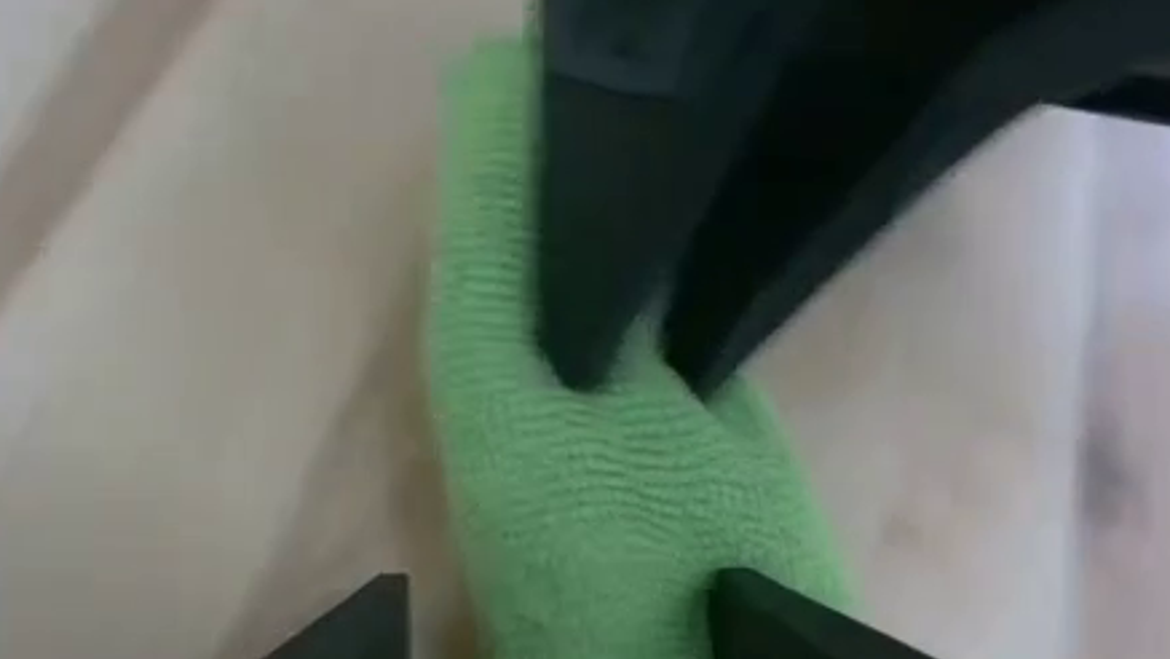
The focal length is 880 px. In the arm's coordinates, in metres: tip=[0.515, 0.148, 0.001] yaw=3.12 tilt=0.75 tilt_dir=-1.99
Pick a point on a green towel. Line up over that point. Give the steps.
Green towel: at (627, 612)
Spot straight below the gripper: (565, 601)
Error right in the picture ≈ 0.005 m
Error up in the picture ≈ -0.002 m
Picture right, in the arm's axes = (cos(yaw), sin(yaw)) = (cos(3.12), sin(3.12)) = (-1.000, 0.022)
Picture up, in the arm's axes = (-sin(yaw), cos(yaw)) = (-0.022, -1.000)
Move = error right × picture right + error up × picture up = 0.005 × (-1.000, 0.022) + (-0.002) × (-0.022, -1.000) = (-0.005, 0.002) m
Target = tip + move = (0.515, 0.148) + (-0.005, 0.002) = (0.510, 0.150) m
Length of the move = √((-0.005)² + 0.002²) = 0.005 m
Lined up already (within 0.02 m)? 0.005 < 0.02, so yes
